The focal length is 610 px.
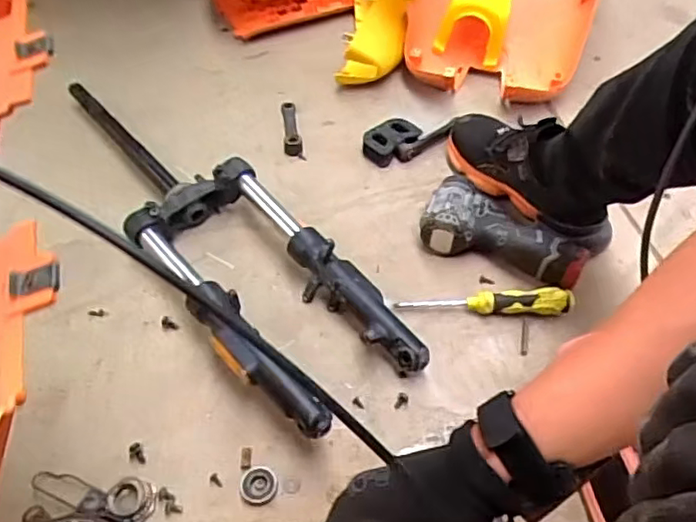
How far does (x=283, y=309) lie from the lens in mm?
726

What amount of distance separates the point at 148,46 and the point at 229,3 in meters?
0.180

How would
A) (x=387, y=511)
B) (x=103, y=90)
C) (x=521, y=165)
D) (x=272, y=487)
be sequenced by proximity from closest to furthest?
(x=387, y=511) → (x=272, y=487) → (x=521, y=165) → (x=103, y=90)

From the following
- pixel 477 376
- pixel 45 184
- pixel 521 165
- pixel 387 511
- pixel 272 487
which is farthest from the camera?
pixel 45 184

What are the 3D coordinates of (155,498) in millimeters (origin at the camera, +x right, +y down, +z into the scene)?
(-181, 223, 576)

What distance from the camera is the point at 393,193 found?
86.3 cm

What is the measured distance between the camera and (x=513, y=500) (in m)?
0.341

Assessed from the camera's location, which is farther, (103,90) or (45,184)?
(103,90)

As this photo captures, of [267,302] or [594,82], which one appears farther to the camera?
[594,82]

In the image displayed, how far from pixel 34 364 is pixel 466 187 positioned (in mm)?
548

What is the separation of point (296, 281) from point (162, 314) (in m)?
0.161

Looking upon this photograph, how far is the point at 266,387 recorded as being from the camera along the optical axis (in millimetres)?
600

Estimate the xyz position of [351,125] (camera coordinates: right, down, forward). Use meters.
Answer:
(0.005, -0.213, 0.966)

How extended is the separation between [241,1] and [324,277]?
0.705 meters

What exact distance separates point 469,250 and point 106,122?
0.579 meters

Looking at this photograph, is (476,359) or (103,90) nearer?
(476,359)

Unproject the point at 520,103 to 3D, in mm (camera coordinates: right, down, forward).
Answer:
(280, -255, 993)

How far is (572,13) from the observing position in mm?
1079

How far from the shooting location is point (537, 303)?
710 millimetres

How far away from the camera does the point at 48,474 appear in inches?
23.36

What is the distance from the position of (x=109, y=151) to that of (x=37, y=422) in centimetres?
42.6

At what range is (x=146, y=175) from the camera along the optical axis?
86.1 centimetres

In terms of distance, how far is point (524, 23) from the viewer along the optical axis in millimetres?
1053
